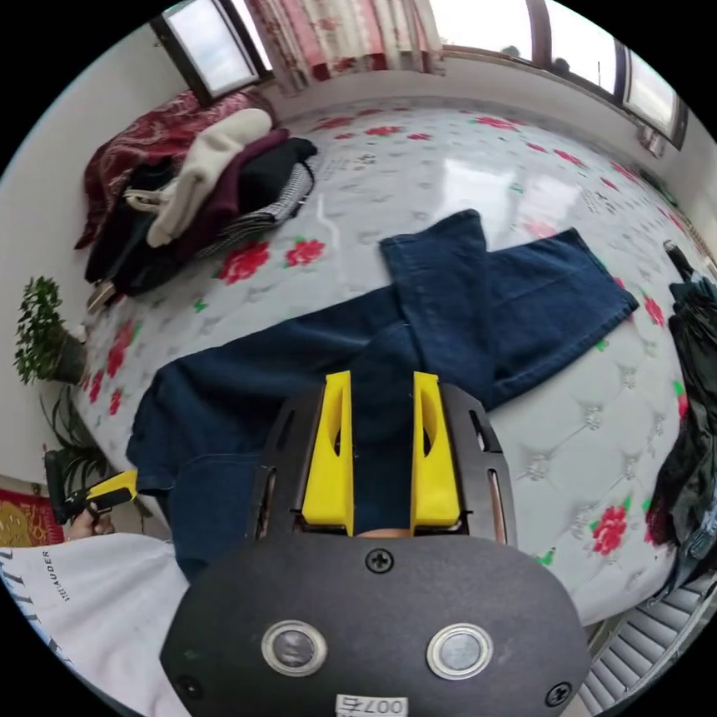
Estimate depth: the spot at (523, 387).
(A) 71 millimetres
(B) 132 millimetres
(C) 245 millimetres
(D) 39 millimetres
(C)

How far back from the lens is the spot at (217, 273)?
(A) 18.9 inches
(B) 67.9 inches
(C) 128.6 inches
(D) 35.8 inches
(A)

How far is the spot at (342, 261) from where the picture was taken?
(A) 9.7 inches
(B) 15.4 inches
(B)

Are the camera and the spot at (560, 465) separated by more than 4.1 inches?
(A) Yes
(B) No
(A)

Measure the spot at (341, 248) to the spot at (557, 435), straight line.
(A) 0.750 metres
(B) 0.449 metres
(B)

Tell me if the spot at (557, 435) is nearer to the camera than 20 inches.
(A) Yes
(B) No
(A)

